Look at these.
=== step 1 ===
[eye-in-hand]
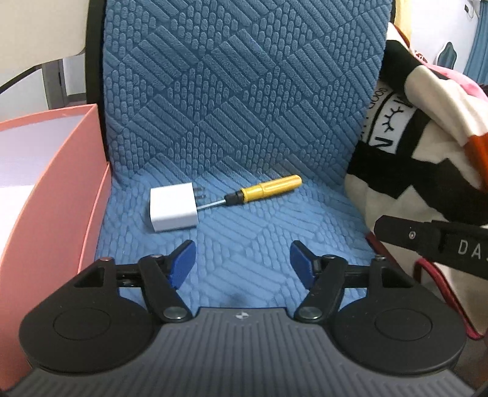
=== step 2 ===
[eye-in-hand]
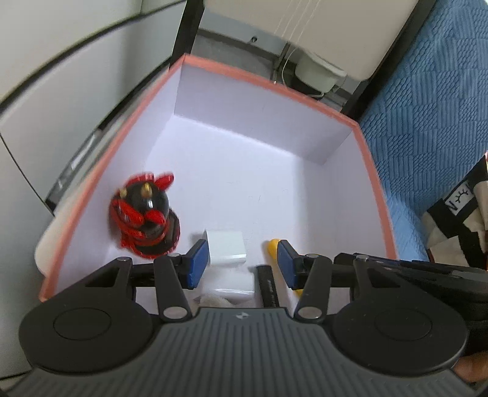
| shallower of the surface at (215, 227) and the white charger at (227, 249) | The white charger at (227, 249) |
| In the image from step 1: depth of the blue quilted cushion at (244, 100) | 264 millimeters |
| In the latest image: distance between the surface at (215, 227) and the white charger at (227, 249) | 49 millimeters |
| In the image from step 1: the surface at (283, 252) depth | 251 millimeters |
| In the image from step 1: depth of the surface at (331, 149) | 318 millimeters |
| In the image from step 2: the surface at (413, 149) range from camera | 371 millimeters |
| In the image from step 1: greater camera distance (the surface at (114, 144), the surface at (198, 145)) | The surface at (198, 145) |
